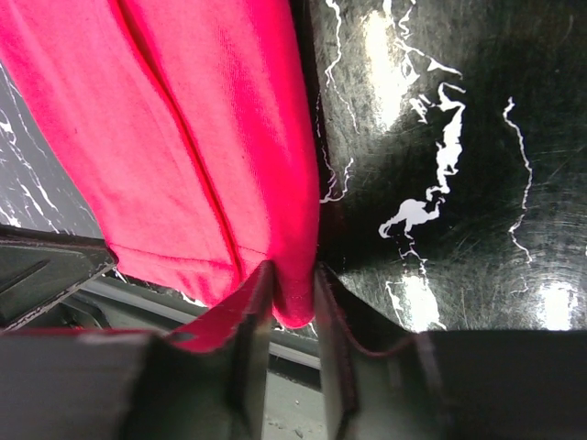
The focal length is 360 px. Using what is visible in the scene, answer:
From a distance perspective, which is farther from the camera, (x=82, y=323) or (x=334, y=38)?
(x=82, y=323)

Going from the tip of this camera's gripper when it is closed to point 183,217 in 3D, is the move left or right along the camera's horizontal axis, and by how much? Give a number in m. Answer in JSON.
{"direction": "left", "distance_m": 0.052}

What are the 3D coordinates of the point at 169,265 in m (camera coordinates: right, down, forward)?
(-0.069, 0.022, 0.192)

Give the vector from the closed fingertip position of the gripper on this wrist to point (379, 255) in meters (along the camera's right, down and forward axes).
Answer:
(0.031, -0.008, -0.019)

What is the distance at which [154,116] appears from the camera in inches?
5.69

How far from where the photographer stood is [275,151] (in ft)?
0.381

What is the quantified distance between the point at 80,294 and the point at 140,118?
0.284 m

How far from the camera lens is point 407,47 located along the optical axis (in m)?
0.090

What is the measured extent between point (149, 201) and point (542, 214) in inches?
6.43

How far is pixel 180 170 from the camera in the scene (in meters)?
0.153

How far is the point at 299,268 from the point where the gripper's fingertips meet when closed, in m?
0.013

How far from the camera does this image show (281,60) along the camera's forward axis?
0.100 meters

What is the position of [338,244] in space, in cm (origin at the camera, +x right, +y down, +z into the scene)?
(1.6, 0.8, 13.8)

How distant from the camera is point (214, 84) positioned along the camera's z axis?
0.117 metres

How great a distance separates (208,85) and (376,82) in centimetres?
5.6

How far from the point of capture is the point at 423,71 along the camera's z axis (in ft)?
0.297

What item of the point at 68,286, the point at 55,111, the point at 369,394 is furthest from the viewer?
the point at 68,286

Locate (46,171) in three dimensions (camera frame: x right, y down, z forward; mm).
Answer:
(-178, -37, 251)

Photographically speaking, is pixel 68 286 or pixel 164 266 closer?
pixel 164 266

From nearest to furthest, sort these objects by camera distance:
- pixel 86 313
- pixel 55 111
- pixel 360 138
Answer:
pixel 360 138 < pixel 55 111 < pixel 86 313

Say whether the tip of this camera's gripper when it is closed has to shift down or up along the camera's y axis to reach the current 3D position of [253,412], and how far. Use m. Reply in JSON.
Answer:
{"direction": "down", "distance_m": 0.033}

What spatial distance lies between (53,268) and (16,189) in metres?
0.143

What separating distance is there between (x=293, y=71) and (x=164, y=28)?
51mm

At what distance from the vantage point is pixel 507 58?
8.0 centimetres

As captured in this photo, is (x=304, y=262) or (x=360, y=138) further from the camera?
(x=304, y=262)

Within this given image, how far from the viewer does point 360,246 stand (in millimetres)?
132

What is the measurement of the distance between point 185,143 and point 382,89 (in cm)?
8.0
